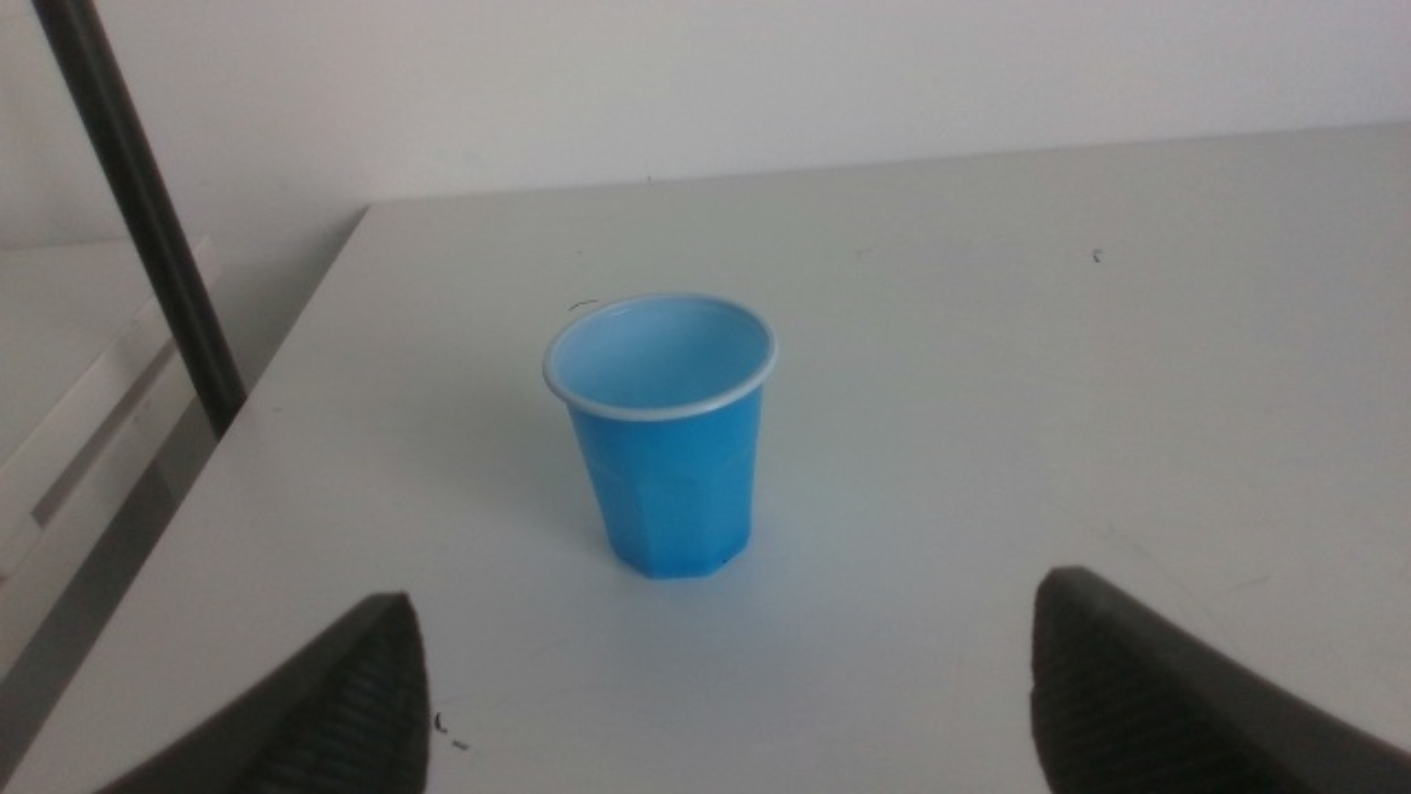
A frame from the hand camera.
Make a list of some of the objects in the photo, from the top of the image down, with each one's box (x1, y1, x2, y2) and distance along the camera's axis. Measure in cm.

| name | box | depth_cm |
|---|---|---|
| black metal pole | [33, 0, 245, 437] | 36.0 |
| blue paper cup | [545, 293, 776, 578] | 35.0 |

